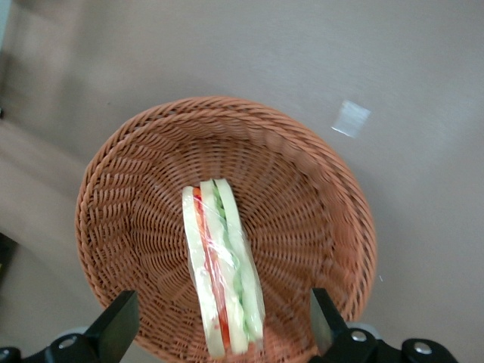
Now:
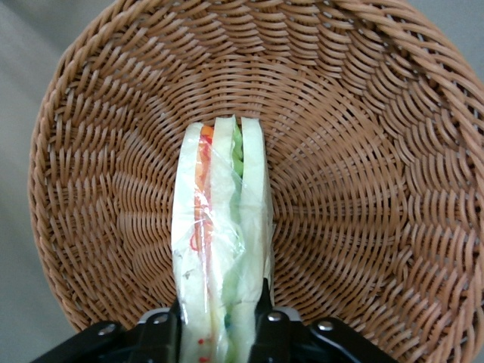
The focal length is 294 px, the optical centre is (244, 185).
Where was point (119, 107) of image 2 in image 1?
[125, 187]
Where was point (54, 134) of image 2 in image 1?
[88, 218]
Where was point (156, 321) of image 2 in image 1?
on the gripper
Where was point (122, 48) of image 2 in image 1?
[122, 156]
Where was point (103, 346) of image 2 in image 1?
on the gripper
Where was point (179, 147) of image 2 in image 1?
[172, 204]
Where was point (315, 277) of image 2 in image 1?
[280, 267]
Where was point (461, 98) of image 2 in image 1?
[326, 161]
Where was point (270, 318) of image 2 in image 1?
on the gripper
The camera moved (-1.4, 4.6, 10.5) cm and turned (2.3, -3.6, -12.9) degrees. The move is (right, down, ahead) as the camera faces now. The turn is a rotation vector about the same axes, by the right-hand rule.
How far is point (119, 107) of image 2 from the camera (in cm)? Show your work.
Match in image 1: (125, 187)
Lens distortion: small
Without the rotation = (125, 187) rotated by (-2.3, 3.6, 12.9) degrees = (147, 175)
Parallax in y = 175 - 107 = 68 px
Pixels from centre = 175 - 185 = -10 px
Depth = (focal length · move down - pixels from centre · move ahead) / parallax = (294 · 4.6 - (-10) · 10.5) / 68 = (1352.4 - (-105)) / 68 = 1457.4 / 68 = 21.4 cm
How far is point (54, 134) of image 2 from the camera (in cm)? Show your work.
Match in image 1: (88, 218)
Lens distortion: small
Without the rotation = (88, 218) rotated by (-2.3, 3.6, 12.9) degrees = (106, 196)
Parallax in y = 196 - 134 = 62 px
Pixels from centre = 196 - 185 = 11 px
Depth = (focal length · move down - pixels from centre · move ahead) / parallax = (294 · 4.6 - 11 · 10.5) / 62 = (1352.4 - 115.5) / 62 = 1236.9 / 62 = 20.0 cm
